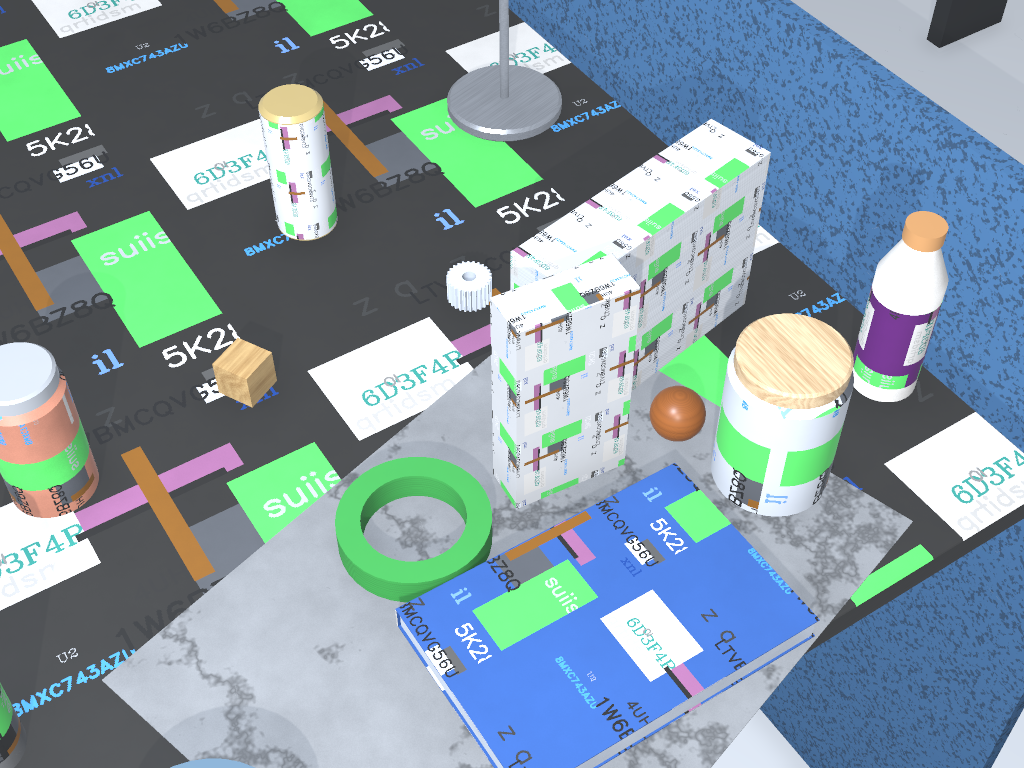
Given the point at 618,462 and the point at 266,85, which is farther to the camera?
the point at 266,85

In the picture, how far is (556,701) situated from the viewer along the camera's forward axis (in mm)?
887

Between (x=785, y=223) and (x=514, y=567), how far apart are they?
1.914 ft

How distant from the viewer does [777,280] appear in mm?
1183

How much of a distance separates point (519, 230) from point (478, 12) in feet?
1.148

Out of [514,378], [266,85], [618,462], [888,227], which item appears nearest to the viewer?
[514,378]

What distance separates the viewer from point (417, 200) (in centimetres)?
125.4

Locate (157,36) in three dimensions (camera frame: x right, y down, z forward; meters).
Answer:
(-0.368, -0.361, 1.431)

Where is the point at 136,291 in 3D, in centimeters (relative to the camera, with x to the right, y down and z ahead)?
(-32.0, -7.9, 117.4)

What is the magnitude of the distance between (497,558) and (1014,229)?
50.9 cm

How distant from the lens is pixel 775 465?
3.158ft

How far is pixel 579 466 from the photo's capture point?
3.338 feet

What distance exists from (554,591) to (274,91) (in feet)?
1.600

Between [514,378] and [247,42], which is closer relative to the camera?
[514,378]

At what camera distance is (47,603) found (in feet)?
3.160

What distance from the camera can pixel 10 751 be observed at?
2.851 ft

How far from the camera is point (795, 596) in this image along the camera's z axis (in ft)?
3.086
